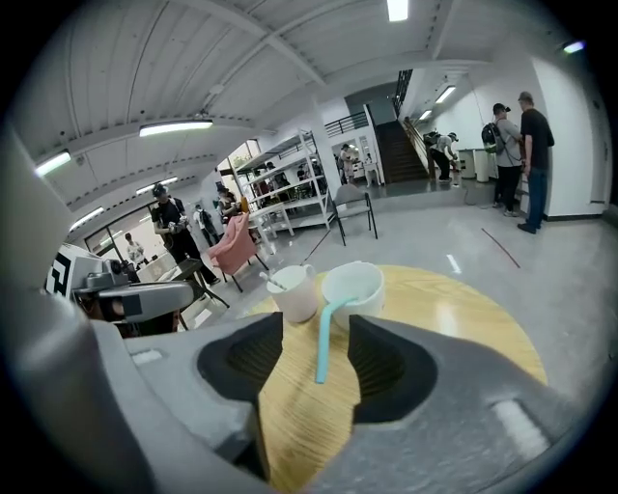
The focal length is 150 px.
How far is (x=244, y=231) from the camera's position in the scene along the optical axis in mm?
1878

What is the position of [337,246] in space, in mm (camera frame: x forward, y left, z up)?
(2172, -390, -36)

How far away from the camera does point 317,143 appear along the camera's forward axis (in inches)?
102.53

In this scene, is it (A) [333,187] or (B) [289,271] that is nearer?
(B) [289,271]

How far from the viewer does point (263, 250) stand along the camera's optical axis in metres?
3.041

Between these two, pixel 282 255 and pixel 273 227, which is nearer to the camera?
pixel 282 255

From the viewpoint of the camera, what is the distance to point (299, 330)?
266 mm

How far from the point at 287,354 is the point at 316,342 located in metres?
0.058

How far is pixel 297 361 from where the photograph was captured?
209 millimetres

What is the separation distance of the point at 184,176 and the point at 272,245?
468.8cm

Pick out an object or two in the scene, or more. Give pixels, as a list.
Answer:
- teal straw (323,343)

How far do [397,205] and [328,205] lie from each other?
1.499 m

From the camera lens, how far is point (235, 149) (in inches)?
139.60

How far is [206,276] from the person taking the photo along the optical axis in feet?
7.382

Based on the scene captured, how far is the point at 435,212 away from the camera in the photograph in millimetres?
2104

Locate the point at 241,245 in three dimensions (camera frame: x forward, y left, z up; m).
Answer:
(1.858, 0.937, -0.020)

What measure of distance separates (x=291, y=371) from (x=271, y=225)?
353.9cm

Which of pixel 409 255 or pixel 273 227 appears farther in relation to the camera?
pixel 273 227
